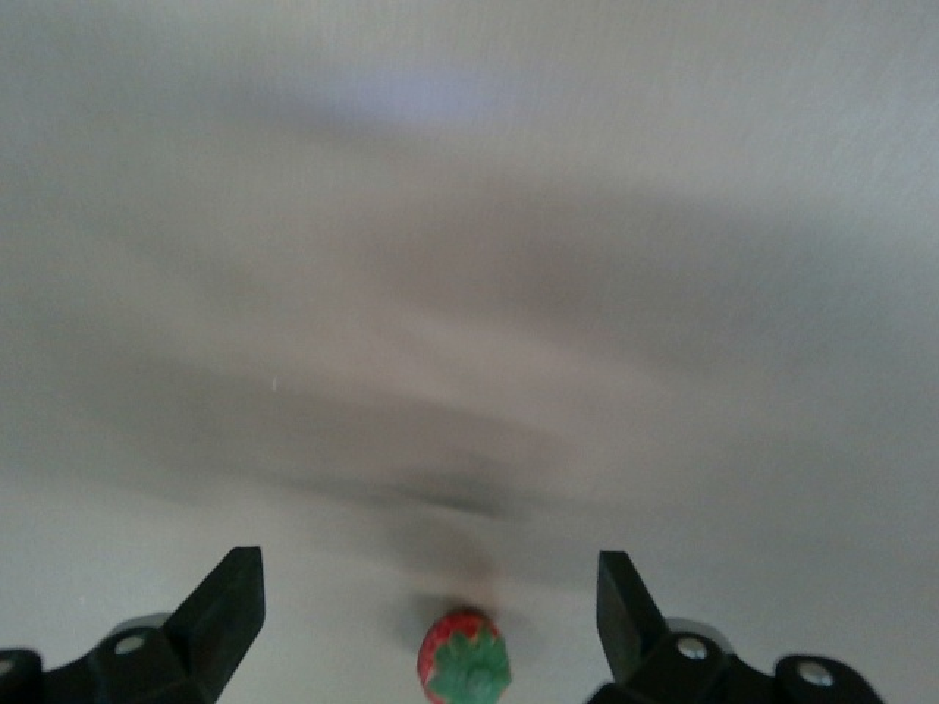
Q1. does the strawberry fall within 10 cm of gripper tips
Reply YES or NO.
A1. YES

